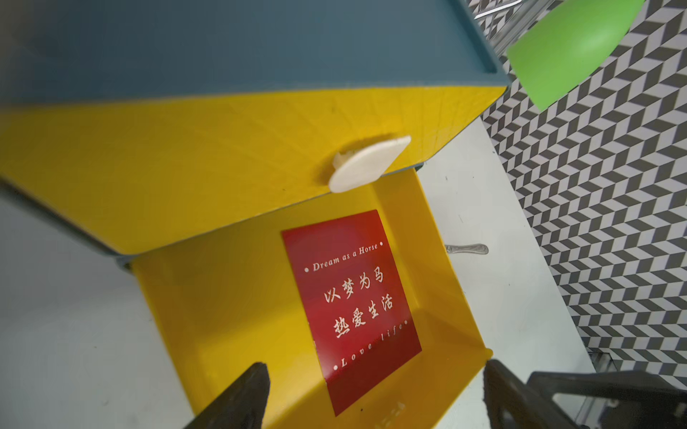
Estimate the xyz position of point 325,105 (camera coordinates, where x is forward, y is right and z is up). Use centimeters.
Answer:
(7.1, -0.9, 3.3)

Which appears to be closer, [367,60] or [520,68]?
[367,60]

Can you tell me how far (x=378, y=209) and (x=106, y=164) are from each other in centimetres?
21.6

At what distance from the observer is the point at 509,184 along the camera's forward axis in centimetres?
57.3

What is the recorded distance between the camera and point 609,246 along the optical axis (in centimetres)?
51.8

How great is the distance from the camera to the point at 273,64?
6.7cm

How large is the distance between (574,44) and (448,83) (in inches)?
10.65

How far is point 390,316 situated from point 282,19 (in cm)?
22.2

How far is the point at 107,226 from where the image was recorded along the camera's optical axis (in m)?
0.07

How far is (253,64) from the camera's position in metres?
0.06

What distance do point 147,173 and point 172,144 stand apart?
1.2 cm

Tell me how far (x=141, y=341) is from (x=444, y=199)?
43.9cm

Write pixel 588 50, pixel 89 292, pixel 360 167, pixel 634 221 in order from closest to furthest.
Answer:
pixel 360 167, pixel 89 292, pixel 588 50, pixel 634 221

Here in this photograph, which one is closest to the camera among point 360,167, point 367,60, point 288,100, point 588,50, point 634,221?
point 288,100

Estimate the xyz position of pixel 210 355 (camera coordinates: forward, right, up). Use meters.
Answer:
(0.161, -0.099, -0.082)

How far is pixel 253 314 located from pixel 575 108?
2.298 feet

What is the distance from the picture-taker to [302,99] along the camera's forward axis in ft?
0.21

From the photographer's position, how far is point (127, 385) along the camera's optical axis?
18.8cm

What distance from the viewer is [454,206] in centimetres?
44.8

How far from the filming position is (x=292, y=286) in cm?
19.4

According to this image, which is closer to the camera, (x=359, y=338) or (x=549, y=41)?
(x=359, y=338)

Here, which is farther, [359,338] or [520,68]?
[520,68]

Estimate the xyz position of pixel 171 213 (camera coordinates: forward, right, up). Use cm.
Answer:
(8.0, -6.3, 0.4)
